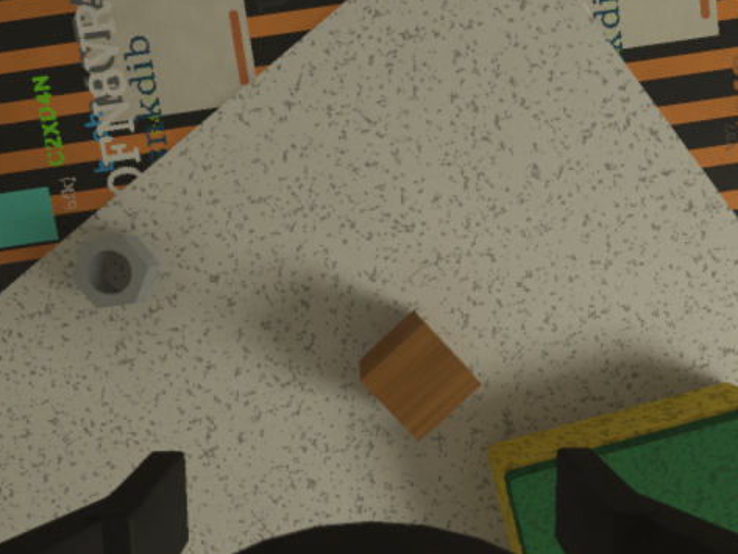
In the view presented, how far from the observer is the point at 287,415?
0.224 metres

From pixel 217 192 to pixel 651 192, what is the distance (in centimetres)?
17.5

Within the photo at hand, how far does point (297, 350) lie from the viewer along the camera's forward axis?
0.222 meters

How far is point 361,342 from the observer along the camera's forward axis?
0.730ft

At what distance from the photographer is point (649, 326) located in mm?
227

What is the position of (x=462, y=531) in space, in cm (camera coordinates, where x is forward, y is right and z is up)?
(23.2, 4.0, -10.9)

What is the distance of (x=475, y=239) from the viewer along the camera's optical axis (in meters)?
0.221

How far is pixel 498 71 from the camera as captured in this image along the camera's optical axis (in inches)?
8.46

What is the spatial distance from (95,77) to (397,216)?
0.129 meters

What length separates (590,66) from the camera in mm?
216

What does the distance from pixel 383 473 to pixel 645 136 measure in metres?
0.174

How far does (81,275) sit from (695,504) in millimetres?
243

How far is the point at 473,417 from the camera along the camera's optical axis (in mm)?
227

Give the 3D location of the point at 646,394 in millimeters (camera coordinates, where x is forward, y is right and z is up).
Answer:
(229, 117, -49)
